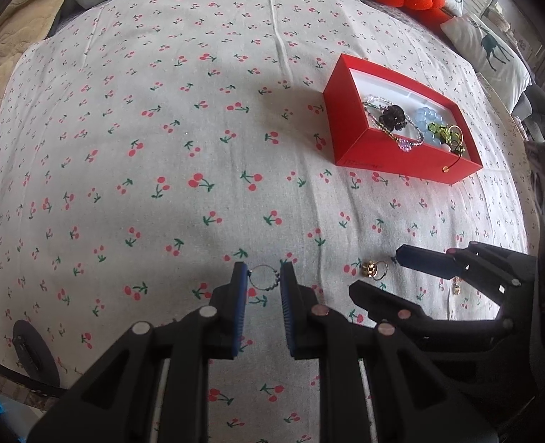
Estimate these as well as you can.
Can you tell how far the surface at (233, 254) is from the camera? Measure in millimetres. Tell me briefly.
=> The surface at (233, 254) sits about 138 mm away.
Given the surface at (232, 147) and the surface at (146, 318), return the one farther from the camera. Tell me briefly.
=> Probably the surface at (232, 147).
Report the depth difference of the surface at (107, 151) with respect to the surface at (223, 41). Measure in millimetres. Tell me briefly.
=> About -52 mm.
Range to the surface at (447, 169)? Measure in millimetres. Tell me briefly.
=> It's 161 mm away.
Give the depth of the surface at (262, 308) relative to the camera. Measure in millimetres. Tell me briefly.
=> 135 mm or so.
